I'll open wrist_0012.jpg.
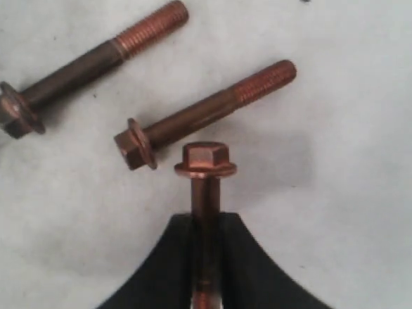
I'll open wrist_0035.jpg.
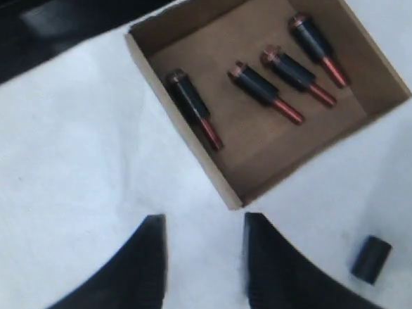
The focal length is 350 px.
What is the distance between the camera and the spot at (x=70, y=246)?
~26.9 cm
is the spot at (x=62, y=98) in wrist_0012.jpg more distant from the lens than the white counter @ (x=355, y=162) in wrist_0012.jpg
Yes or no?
No
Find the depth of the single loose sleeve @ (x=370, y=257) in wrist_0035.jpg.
~27.1 cm
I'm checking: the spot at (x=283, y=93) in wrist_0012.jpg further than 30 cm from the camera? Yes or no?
No
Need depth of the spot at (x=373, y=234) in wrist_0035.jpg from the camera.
~28.8 cm
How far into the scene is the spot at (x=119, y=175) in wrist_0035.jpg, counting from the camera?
~27.8 cm
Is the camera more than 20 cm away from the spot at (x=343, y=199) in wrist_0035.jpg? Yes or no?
Yes
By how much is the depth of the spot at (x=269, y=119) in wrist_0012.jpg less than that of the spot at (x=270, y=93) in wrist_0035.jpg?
15.1 cm
